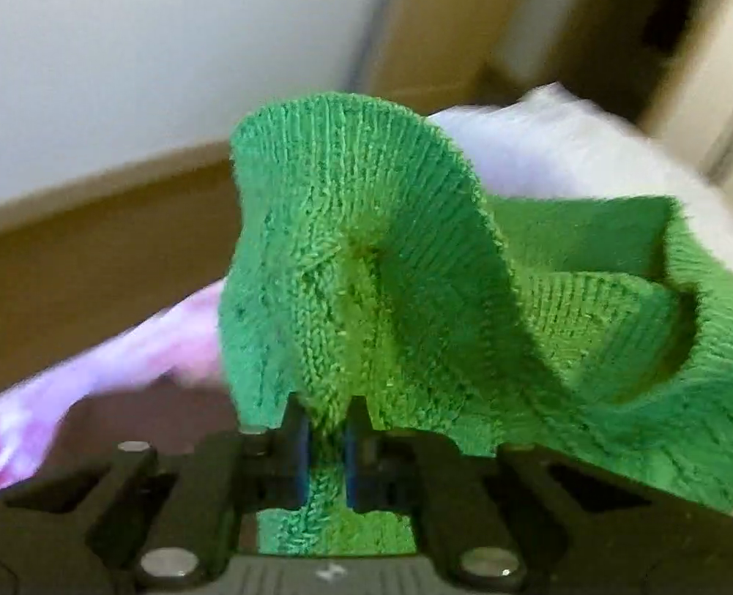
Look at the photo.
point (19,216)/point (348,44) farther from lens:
Point (348,44).
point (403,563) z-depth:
63 mm.
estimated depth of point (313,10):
1527 mm.
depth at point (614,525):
67 mm.
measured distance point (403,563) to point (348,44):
1933 mm.
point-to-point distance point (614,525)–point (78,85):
1354 mm.
